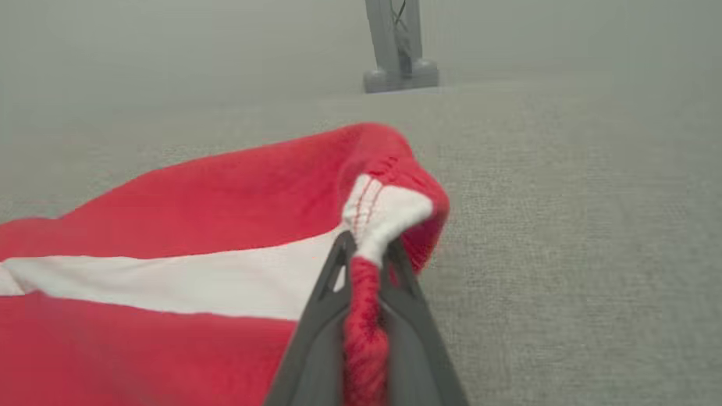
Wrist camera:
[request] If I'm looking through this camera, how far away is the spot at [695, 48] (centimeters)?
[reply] Approx. 49.5 centimeters
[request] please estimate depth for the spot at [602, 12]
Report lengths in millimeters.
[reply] Approx. 484 millimeters
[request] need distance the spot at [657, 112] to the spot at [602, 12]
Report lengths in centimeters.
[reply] Approx. 32.8 centimeters
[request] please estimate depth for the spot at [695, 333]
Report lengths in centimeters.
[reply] Approx. 14.4 centimeters
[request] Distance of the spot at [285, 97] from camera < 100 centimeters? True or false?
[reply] True
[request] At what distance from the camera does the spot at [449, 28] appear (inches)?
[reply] Approx. 21.0 inches
